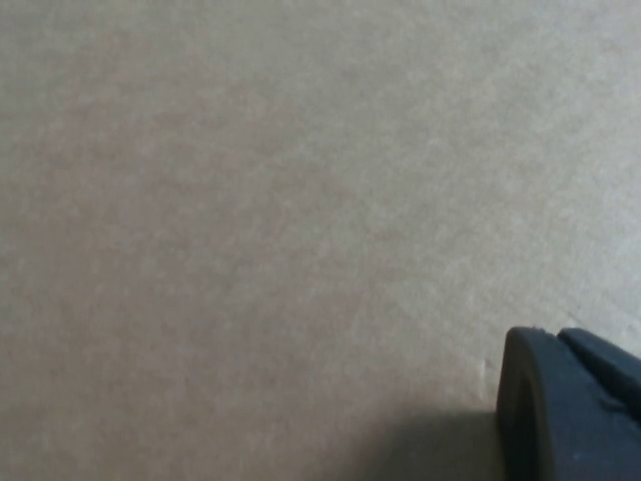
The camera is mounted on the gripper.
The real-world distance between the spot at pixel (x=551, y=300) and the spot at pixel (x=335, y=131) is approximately 6.3 cm.
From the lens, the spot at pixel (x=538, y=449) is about 8.1 cm away.
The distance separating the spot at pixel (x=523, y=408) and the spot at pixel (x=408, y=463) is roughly 2.2 cm.
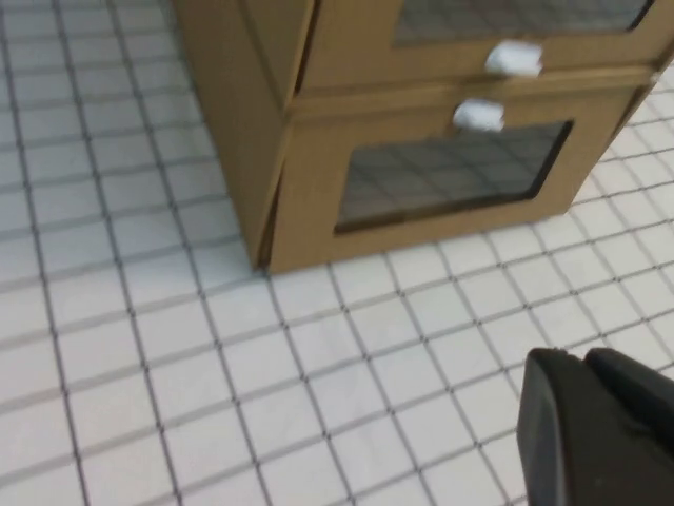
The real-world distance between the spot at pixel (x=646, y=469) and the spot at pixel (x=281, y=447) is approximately 34.0 cm.
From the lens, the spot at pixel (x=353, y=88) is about 34.2 cm away.
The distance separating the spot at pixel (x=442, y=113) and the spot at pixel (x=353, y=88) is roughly 6.8 cm.
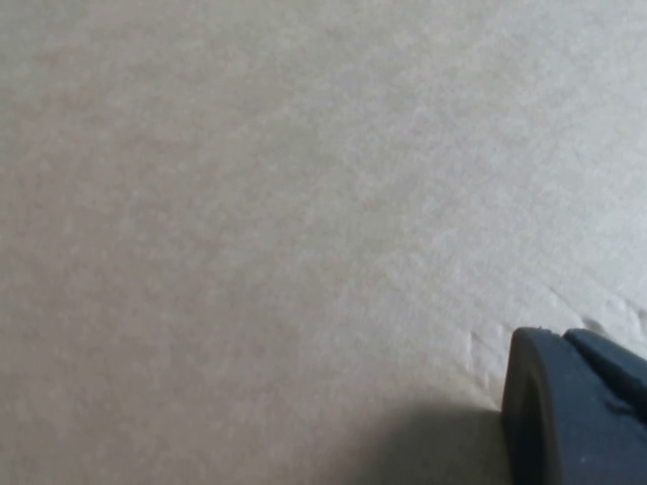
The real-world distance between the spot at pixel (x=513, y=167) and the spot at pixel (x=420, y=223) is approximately 3.1 cm.
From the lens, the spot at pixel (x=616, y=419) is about 8.5 cm away.
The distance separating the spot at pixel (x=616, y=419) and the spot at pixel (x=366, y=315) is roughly 5.1 cm.
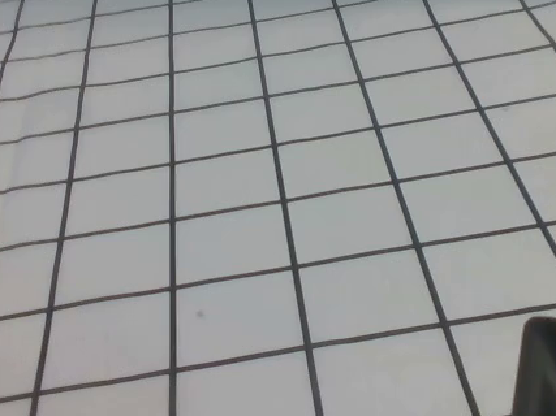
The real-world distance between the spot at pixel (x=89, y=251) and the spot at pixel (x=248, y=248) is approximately 6.6 cm.
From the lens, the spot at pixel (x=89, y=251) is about 32.3 cm away.
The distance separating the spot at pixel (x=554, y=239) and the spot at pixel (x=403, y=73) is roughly 12.9 cm.
